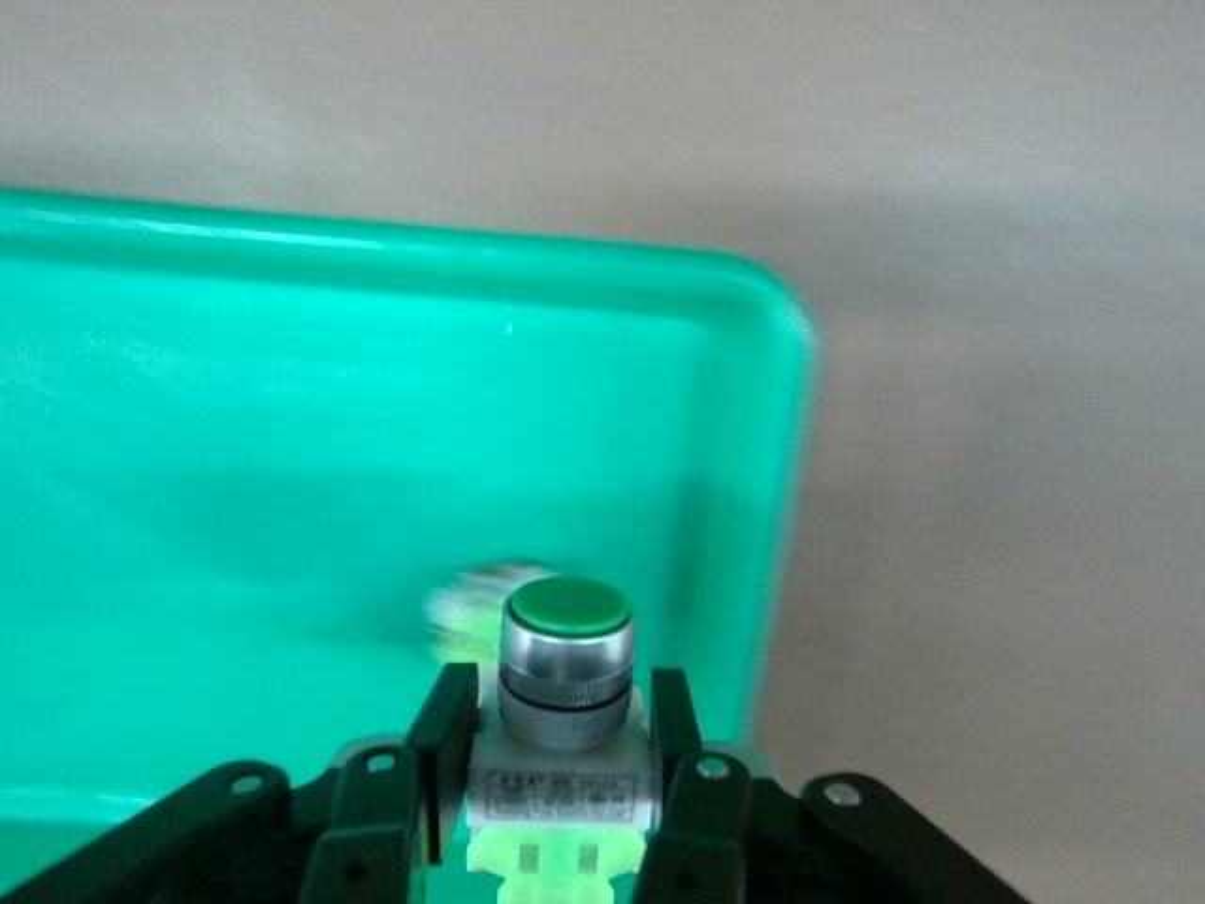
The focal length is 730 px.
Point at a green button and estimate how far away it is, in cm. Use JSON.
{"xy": [562, 607], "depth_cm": 14.4}
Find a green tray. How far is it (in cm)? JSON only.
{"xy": [273, 422], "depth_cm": 23.4}
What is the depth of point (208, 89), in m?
0.204
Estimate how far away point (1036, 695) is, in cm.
28.2
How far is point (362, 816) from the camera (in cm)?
10.0
